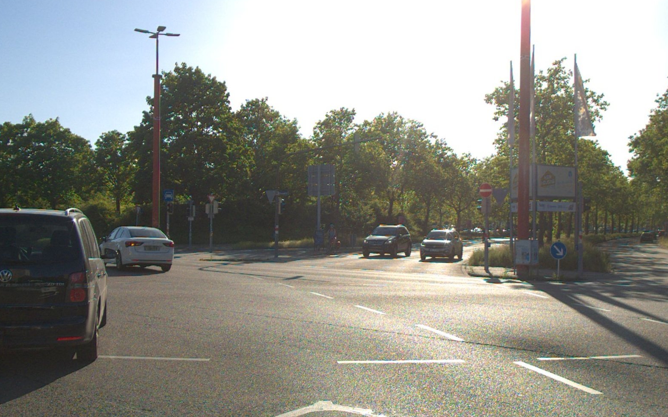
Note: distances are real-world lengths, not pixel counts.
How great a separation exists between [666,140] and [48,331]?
53.8m

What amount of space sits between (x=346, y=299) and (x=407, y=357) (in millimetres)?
6290

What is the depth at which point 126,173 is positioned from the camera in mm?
58957

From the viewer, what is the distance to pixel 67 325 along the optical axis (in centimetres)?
640

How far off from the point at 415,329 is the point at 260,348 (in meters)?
2.64

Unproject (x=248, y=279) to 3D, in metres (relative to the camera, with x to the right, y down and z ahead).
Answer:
(-2.37, 1.88, 19.03)

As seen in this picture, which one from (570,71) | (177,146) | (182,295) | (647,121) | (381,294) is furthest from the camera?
(647,121)

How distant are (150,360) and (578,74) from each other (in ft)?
105

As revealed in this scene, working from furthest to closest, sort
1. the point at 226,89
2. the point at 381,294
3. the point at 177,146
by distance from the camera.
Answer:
the point at 226,89 → the point at 177,146 → the point at 381,294

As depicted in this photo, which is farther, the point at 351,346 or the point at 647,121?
the point at 647,121

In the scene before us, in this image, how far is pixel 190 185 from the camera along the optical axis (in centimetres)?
5722

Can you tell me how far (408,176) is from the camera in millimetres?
74927

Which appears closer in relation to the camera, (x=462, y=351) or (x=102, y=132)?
(x=462, y=351)

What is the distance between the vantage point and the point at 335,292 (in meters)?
15.7

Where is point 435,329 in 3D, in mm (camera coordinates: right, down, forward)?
(1433, 1633, 9723)

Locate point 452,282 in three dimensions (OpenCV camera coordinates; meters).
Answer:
(3.30, 1.97, 19.24)

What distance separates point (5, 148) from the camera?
6290cm

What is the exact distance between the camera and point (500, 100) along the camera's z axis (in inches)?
1557

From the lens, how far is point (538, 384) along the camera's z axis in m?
6.42

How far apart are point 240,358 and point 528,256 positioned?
19.9 meters

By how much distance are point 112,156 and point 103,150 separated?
3.12 feet

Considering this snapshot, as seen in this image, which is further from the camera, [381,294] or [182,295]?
[381,294]

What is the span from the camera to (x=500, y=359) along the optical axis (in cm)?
754
